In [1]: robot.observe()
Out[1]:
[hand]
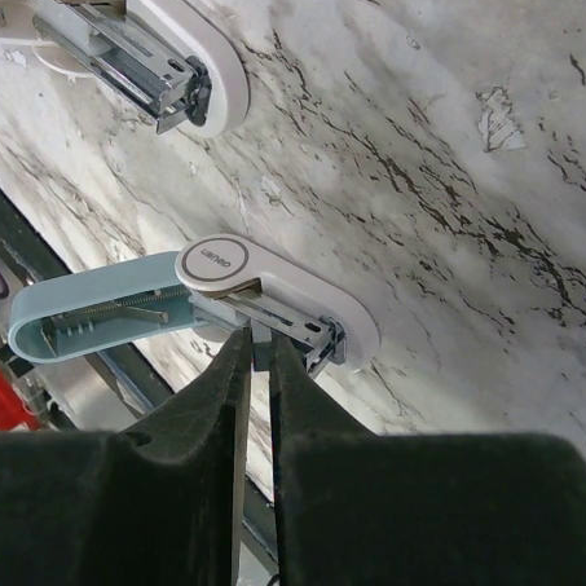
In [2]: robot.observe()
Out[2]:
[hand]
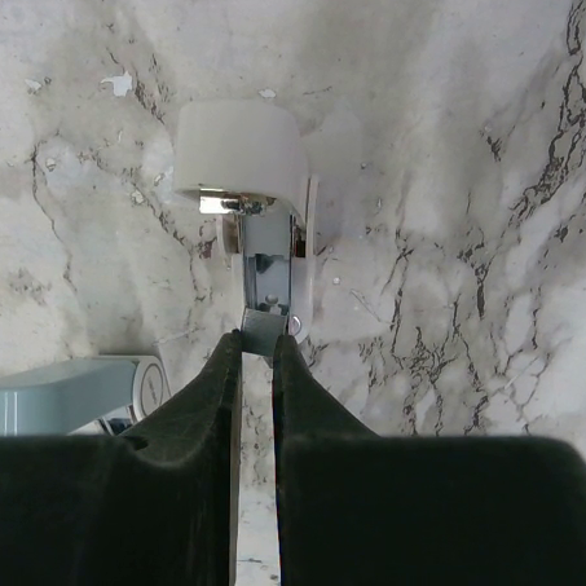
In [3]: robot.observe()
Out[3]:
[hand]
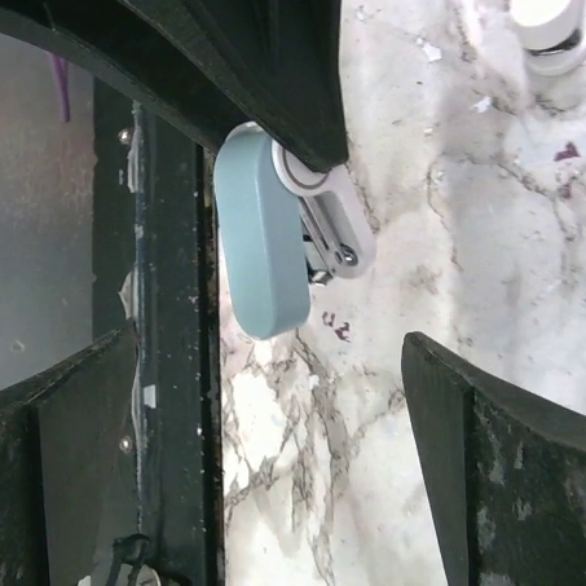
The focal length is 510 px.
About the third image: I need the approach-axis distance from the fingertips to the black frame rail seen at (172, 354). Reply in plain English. Moving straight along its axis, the tool tip reaches the level of the black frame rail seen at (172, 354) after 0.111 meters.
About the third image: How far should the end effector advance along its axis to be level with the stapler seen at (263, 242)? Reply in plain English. Depth-wise, along the approach, the stapler seen at (263, 242) lies in front of the fingers by 0.022 meters.
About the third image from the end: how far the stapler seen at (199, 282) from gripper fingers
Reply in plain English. The gap between the jaw tips and the stapler seen at (199, 282) is about 0.028 meters.
